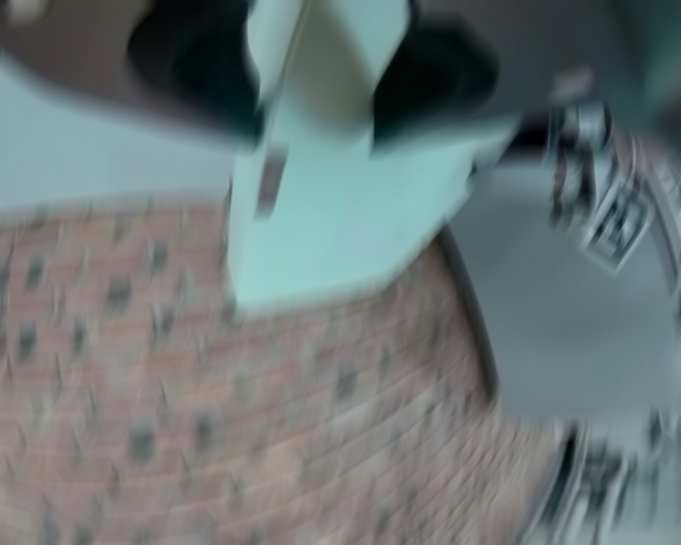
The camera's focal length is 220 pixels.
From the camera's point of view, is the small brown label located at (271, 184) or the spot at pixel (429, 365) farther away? The spot at pixel (429, 365)
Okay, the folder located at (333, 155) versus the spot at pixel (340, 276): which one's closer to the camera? The folder located at (333, 155)
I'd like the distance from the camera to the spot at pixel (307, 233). 127 millimeters
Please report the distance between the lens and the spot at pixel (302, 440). 323 millimeters
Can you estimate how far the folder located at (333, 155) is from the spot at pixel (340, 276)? 102 millimeters
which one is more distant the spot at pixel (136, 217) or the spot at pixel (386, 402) The spot at pixel (386, 402)
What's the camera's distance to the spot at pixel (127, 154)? 205 millimeters
